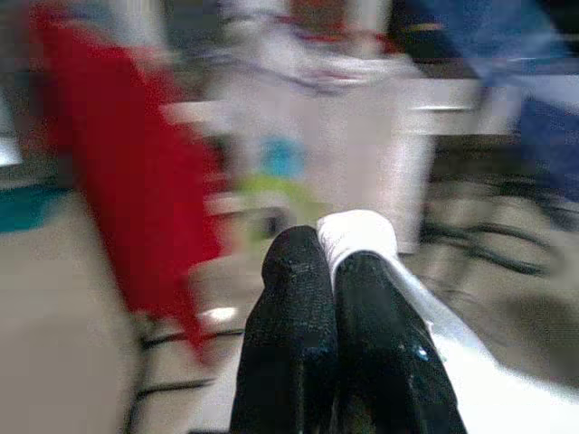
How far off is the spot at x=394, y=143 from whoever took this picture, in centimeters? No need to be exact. roughly 54 centimeters
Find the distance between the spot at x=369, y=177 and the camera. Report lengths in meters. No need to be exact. roughly 0.59 meters
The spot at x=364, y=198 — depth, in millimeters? roughly 611 millimeters
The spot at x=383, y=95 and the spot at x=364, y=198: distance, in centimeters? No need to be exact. roughly 17 centimeters
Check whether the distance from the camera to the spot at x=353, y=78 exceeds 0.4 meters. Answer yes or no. yes
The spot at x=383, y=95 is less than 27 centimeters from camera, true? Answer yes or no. no
